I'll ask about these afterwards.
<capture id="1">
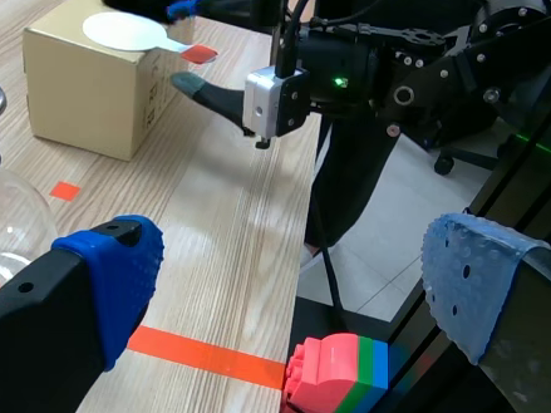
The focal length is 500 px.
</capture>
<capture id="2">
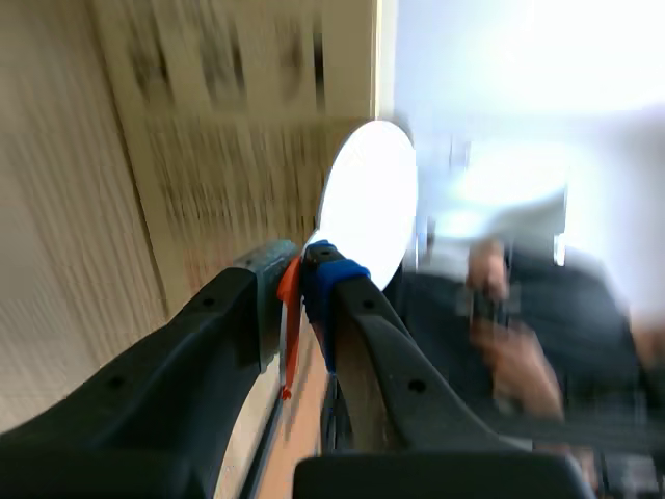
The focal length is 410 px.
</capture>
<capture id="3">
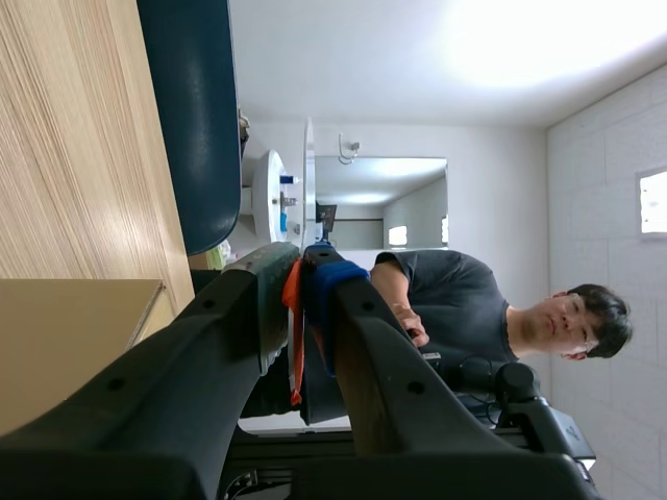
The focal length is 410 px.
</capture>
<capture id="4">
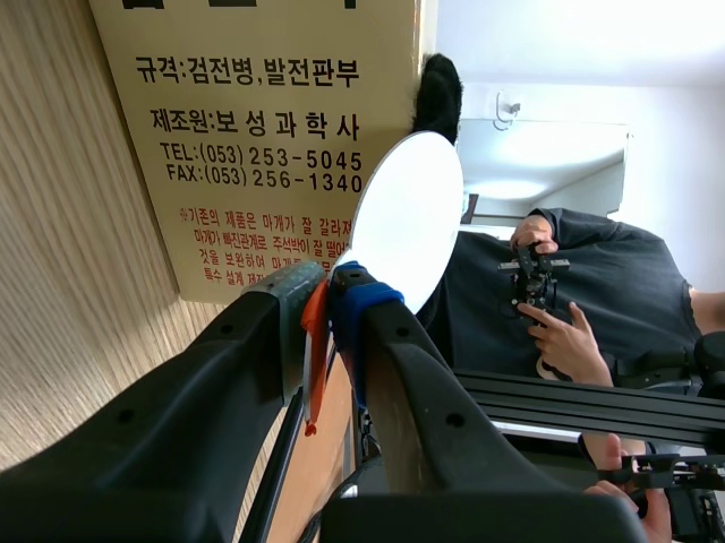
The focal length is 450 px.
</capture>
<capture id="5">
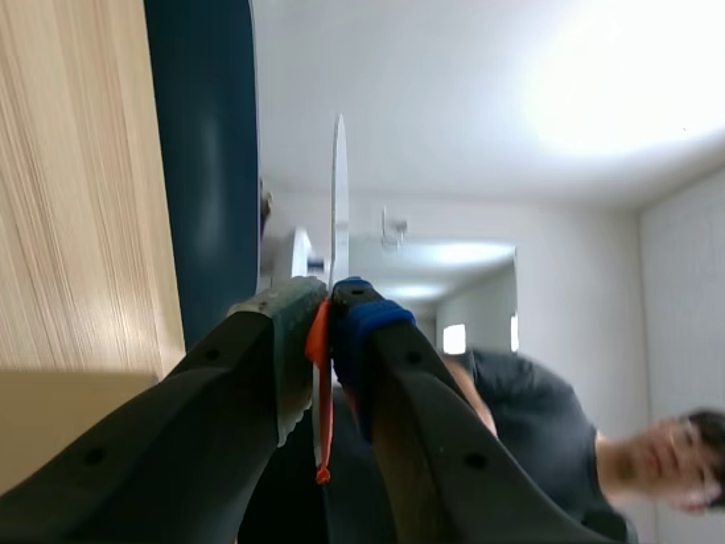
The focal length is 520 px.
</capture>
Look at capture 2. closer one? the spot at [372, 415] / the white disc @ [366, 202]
spot at [372, 415]
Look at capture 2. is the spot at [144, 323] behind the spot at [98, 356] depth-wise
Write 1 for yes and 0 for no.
1
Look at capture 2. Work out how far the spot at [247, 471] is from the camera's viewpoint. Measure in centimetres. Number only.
34.7
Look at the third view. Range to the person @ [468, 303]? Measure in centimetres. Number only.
112.6
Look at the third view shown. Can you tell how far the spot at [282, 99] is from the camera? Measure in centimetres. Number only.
228.5
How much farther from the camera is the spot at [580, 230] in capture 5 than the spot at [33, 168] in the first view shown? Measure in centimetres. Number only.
227.5
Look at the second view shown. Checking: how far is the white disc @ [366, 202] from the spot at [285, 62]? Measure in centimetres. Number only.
5.5
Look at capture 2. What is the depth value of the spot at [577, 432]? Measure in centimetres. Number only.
71.4
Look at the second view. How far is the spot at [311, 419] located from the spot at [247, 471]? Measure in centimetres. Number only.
26.7
